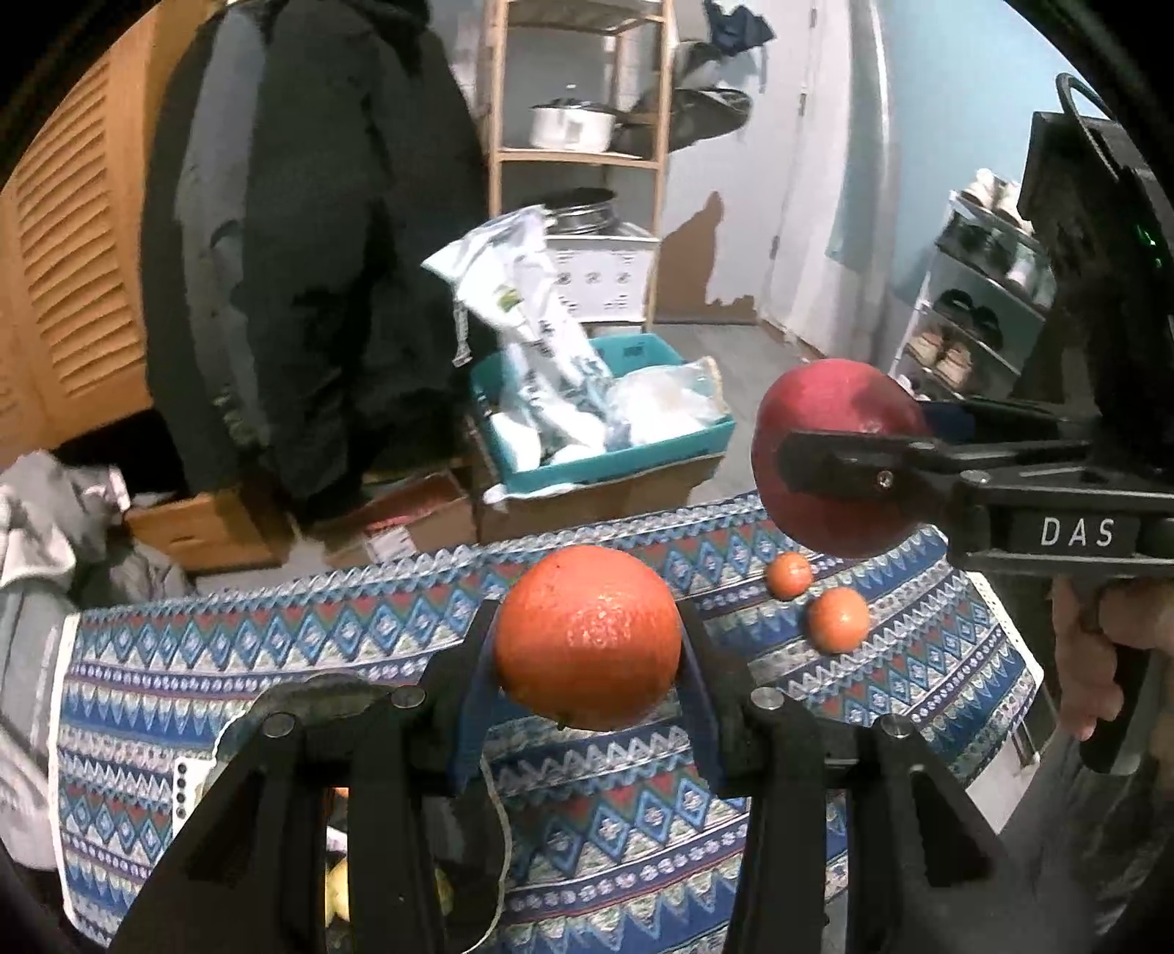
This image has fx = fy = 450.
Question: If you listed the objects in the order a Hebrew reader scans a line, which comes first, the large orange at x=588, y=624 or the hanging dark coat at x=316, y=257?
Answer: the large orange

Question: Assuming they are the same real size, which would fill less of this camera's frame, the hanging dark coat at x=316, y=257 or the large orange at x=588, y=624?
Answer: the hanging dark coat

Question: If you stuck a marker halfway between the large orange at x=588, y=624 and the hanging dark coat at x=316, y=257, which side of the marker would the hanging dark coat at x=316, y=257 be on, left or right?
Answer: left

